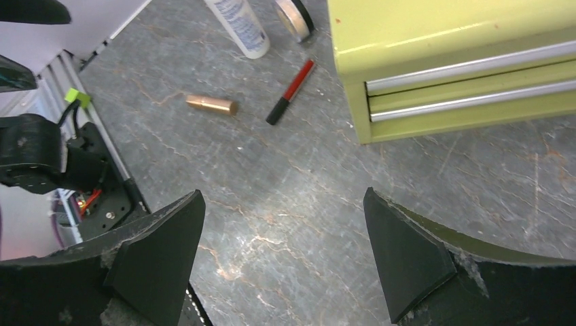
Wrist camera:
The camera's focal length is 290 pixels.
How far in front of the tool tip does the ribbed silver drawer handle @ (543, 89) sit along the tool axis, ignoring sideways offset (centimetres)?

Around 12.0 cm

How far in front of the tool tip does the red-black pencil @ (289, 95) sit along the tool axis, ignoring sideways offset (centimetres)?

Around 23.5 cm

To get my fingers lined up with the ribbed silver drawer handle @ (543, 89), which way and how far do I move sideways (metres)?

Right: 0.215 m

